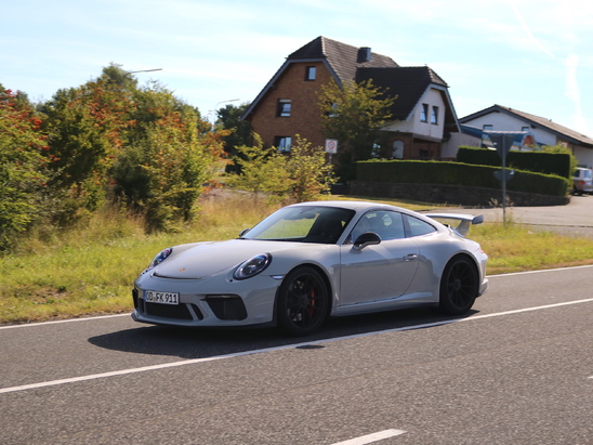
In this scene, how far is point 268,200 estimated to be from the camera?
23.5 metres

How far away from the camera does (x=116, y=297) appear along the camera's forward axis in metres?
10.6

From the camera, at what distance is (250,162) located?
25.5m

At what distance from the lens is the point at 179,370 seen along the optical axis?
20.8ft

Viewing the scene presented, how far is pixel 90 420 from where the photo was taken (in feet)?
16.3

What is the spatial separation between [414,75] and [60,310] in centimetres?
4645

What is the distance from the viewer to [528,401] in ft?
18.4

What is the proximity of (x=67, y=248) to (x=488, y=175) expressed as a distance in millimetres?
31323

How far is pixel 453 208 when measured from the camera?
3520cm

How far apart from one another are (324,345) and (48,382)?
2.55m

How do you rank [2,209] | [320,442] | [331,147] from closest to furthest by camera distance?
[320,442] → [2,209] → [331,147]

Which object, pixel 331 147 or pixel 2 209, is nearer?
pixel 2 209

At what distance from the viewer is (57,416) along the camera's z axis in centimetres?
505

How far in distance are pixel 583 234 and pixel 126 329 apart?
18.4 metres

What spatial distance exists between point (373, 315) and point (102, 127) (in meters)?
11.0

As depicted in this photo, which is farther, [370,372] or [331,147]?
[331,147]

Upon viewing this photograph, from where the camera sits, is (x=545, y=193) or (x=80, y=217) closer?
(x=80, y=217)

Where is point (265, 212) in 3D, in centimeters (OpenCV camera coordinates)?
(-87, -27, 2325)

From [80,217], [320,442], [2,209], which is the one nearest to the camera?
[320,442]

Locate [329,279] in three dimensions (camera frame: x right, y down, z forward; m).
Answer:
(0.32, 0.56, 7.99)

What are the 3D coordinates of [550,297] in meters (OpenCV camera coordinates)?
(3.46, 1.02, 11.28)

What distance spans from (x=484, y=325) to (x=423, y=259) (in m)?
0.96

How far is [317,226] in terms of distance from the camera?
8627 mm
